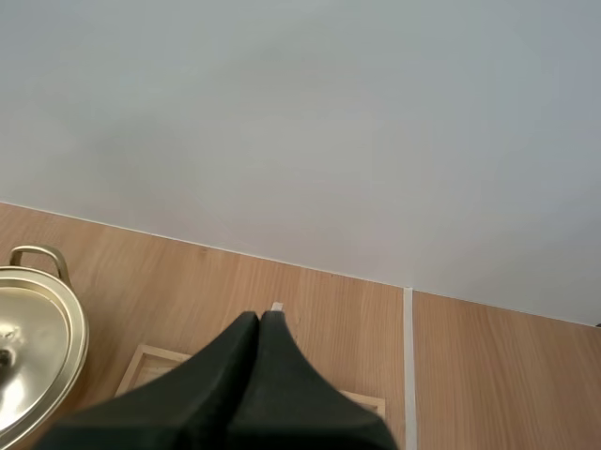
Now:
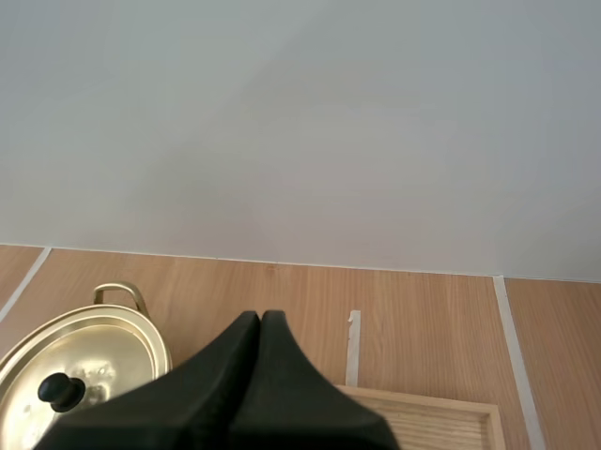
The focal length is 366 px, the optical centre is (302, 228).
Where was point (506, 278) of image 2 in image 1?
[414, 291]
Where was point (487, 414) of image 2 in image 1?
[375, 407]
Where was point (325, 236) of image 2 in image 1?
[260, 230]
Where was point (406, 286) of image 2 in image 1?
[327, 286]
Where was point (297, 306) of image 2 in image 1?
[223, 291]
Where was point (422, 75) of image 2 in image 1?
[368, 106]
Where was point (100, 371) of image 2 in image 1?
[8, 336]
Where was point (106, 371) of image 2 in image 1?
[15, 336]
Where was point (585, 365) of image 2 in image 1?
[461, 372]
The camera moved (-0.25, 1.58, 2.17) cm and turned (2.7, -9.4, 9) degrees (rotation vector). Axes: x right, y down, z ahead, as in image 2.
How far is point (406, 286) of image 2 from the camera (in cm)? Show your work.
In image 1: (327, 286)
Lens distortion: small
Corrected for the turn = (327, 286) rotated by (-2.7, 9.4, -9) degrees = (399, 296)
Shift in y = 296 − 286 = 10 px
Pixels from centre = 296 − 228 = 68 px
Depth = (focal length × move down − pixels from centre × move ahead) / shift = (366 × 1.58 − 68 × 2.17) / 10 = (578.28 − 147.56) / 10 = 430.72 / 10 = 43.1 cm
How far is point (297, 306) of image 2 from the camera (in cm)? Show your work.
In image 1: (223, 291)
Lens distortion: small
Corrected for the turn = (223, 291) rotated by (-2.7, 9.4, -9) degrees = (296, 314)
Shift in y = 314 − 306 = 8 px, too small to triangulate
Depth by eye ≈ 43.5 cm
